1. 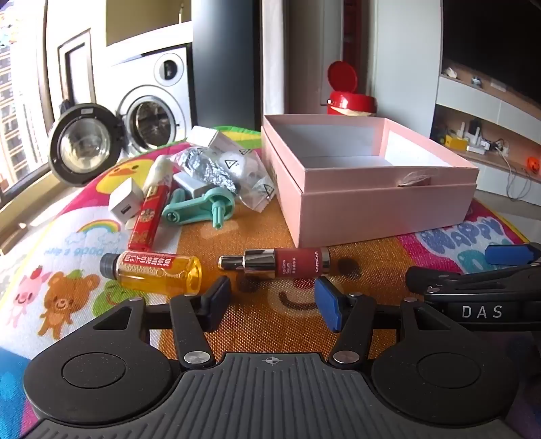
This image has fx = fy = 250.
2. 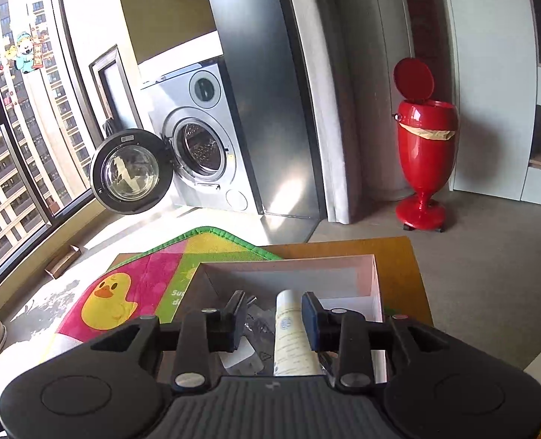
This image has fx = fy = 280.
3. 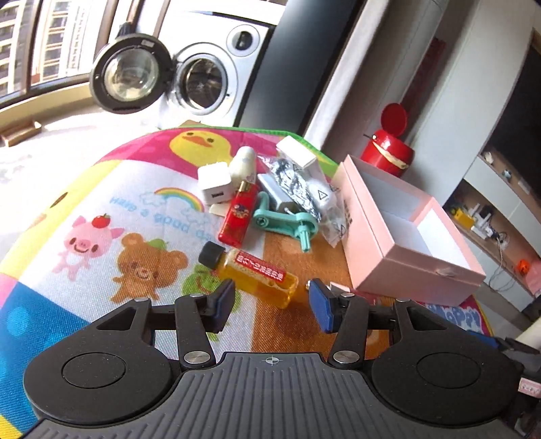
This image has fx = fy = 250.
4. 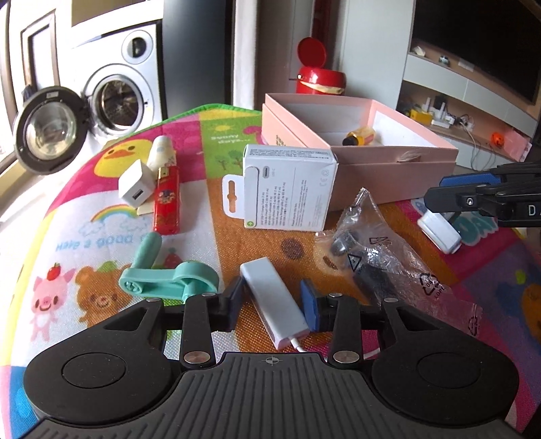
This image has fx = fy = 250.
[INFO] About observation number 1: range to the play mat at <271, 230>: 22.6 centimeters
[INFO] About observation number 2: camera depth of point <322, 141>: 108.4 centimeters
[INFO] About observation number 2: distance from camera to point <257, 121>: 116.1 centimeters
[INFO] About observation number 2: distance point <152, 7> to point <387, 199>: 179.2 centimeters
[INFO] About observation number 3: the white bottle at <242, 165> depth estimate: 31.0 centimeters
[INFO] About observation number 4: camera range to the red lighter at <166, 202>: 21.5 centimeters
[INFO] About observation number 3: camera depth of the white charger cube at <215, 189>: 25.1 centimeters
